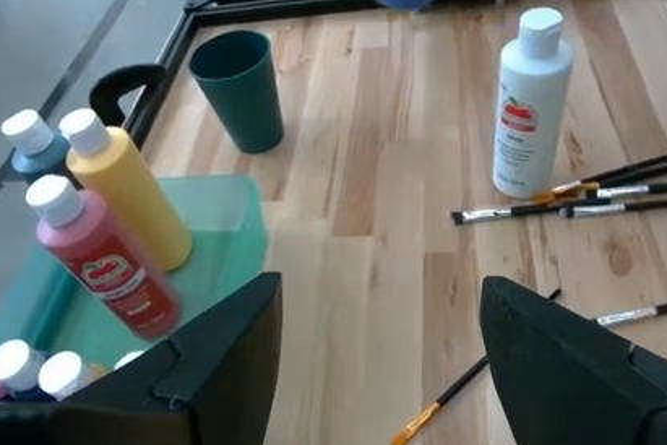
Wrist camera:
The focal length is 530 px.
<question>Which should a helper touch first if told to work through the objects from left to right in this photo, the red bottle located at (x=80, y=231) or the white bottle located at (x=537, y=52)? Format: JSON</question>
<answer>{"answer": "the red bottle"}</answer>
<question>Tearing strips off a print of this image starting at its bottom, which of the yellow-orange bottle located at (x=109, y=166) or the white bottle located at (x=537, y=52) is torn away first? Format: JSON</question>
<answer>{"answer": "the yellow-orange bottle"}</answer>
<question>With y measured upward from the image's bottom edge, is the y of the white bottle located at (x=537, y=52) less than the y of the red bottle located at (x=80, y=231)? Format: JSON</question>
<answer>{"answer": "no"}</answer>
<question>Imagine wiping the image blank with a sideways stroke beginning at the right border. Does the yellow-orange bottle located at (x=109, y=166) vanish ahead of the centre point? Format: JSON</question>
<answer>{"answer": "no"}</answer>
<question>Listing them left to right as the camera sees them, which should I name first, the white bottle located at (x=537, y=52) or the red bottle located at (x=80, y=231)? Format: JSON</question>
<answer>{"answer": "the red bottle"}</answer>
